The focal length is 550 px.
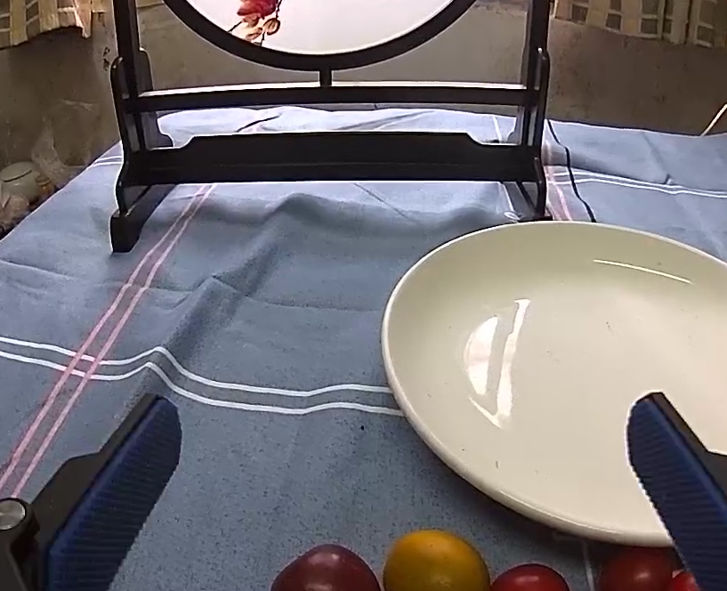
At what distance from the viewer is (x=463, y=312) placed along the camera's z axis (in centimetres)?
32.5

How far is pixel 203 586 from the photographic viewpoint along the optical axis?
0.194 m

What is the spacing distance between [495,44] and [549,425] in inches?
38.43

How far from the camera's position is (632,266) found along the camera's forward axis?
1.150 ft

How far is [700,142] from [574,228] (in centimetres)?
39.6

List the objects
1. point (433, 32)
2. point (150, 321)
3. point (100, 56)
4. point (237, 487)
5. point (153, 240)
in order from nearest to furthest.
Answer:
point (237, 487), point (150, 321), point (433, 32), point (153, 240), point (100, 56)

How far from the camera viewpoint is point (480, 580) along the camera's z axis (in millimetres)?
174

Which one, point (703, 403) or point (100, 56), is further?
point (100, 56)

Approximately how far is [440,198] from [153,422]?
41.1cm

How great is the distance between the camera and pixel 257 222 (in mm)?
442

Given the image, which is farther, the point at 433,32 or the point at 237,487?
the point at 433,32

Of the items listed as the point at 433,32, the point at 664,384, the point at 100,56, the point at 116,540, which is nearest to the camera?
the point at 116,540

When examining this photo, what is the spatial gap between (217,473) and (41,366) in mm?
145

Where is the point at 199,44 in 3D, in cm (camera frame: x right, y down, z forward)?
(-36.7, -53.7, 106.9)

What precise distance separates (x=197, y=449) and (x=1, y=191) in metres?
1.045

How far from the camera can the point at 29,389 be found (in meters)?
0.279

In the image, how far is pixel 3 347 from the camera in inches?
11.95

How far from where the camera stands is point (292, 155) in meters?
0.451

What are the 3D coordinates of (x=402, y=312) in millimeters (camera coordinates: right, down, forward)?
(21, 9, 293)

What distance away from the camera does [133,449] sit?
0.093 m

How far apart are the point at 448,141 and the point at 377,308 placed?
0.576 ft

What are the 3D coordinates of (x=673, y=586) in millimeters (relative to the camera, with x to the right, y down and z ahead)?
(107, 107, 152)

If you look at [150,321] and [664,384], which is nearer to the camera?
[664,384]
